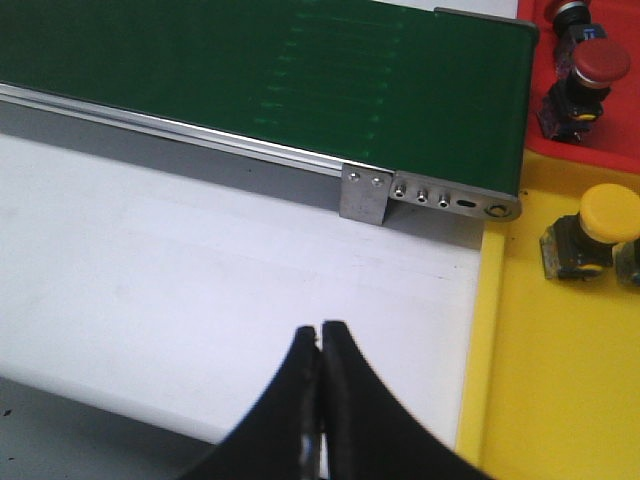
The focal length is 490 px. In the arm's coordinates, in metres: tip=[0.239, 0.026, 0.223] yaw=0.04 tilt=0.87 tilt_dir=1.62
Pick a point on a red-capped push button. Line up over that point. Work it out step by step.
Red-capped push button: pixel (601, 60)
Where the gripper would land: (334, 453)
Error right in the picture: about 0.191 m
Error up in the picture: about 0.237 m
Picture right, in the arm's axes = (cos(yaw), sin(yaw)) = (cos(0.04), sin(0.04)) = (0.999, 0.040)
Picture up, in the arm's axes = (-sin(yaw), cos(yaw)) = (-0.040, 0.999)
Move = error right * picture right + error up * picture up = 0.191 * (0.999, 0.040) + 0.237 * (-0.040, 0.999) = (0.181, 0.244) m
New position = tip + move = (0.239, 0.026) + (0.181, 0.244) = (0.420, 0.270) m
Length of the move = sqrt(0.181^2 + 0.244^2) = 0.304 m
Already lined up (within 0.02 m)? 0.304 >= 0.02, so no
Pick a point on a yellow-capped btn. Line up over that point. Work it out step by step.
Yellow-capped btn: pixel (578, 244)
Where the gripper would land: (334, 453)
Error right in the picture: about 0.158 m
Error up in the picture: about 0.114 m
Picture right, in the arm's axes = (cos(yaw), sin(yaw)) = (cos(0.04), sin(0.04)) = (0.999, 0.040)
Picture up, in the arm's axes = (-sin(yaw), cos(yaw)) = (-0.040, 0.999)
Move = error right * picture right + error up * picture up = 0.158 * (0.999, 0.040) + 0.114 * (-0.040, 0.999) = (0.153, 0.120) m
New position = tip + move = (0.239, 0.026) + (0.153, 0.120) = (0.392, 0.146) m
Length of the move = sqrt(0.153^2 + 0.120^2) = 0.194 m
Already lined up (within 0.02 m)? 0.194 >= 0.02, so no
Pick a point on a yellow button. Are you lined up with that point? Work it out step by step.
Yellow button: pixel (610, 207)
Where the gripper would land: (334, 453)
Error right in the picture: about 0.163 m
Error up in the picture: about 0.121 m
Picture right, in the arm's axes = (cos(yaw), sin(yaw)) = (cos(0.04), sin(0.04)) = (0.999, 0.040)
Picture up, in the arm's axes = (-sin(yaw), cos(yaw)) = (-0.040, 0.999)
Move = error right * picture right + error up * picture up = 0.163 * (0.999, 0.040) + 0.121 * (-0.040, 0.999) = (0.158, 0.127) m
New position = tip + move = (0.239, 0.026) + (0.158, 0.127) = (0.397, 0.153) m
Length of the move = sqrt(0.158^2 + 0.127^2) = 0.203 m
Lined up (within 0.02 m)? 0.203 >= 0.02, so no
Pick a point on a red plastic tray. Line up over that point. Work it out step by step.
Red plastic tray: pixel (612, 145)
Where the gripper would land: (334, 453)
Error right in the picture: about 0.230 m
Error up in the picture: about 0.223 m
Picture right, in the arm's axes = (cos(yaw), sin(yaw)) = (cos(0.04), sin(0.04)) = (0.999, 0.040)
Picture up, in the arm's axes = (-sin(yaw), cos(yaw)) = (-0.040, 0.999)
Move = error right * picture right + error up * picture up = 0.230 * (0.999, 0.040) + 0.223 * (-0.040, 0.999) = (0.221, 0.232) m
New position = tip + move = (0.239, 0.026) + (0.221, 0.232) = (0.460, 0.258) m
Length of the move = sqrt(0.221^2 + 0.232^2) = 0.320 m
Already lined up (within 0.02 m)? 0.320 >= 0.02, so no
